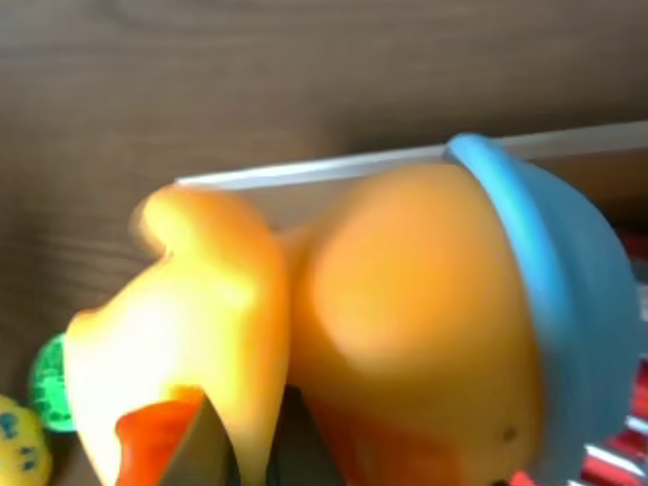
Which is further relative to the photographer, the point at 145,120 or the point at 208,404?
the point at 145,120

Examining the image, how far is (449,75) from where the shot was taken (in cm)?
30.9

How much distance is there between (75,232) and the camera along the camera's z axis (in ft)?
1.269

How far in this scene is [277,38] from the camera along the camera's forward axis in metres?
0.361

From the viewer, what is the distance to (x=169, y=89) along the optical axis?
386 millimetres

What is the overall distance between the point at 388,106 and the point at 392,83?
13 mm

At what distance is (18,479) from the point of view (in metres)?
0.303

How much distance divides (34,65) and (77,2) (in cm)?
5.8

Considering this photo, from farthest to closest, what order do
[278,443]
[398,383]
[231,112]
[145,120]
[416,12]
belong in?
[145,120], [231,112], [416,12], [398,383], [278,443]

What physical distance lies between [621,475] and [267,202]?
0.129 metres

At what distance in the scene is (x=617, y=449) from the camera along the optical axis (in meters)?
0.187

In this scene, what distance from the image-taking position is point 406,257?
10.1 centimetres

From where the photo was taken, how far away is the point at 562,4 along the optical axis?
296 mm

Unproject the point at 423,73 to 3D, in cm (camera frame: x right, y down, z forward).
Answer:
(4.8, -8.4, 31.6)

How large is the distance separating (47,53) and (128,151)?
13.7 centimetres

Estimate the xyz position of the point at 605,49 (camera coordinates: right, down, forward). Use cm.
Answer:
(12.0, -8.3, 28.2)

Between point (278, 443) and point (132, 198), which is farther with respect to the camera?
point (132, 198)

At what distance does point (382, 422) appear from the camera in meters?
0.100

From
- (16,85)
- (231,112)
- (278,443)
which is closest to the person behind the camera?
(278,443)

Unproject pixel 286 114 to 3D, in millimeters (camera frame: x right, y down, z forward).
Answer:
(-21, -70, 343)

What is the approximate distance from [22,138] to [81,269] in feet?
0.432

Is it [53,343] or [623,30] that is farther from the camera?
[53,343]

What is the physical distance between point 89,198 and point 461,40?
24.0 centimetres
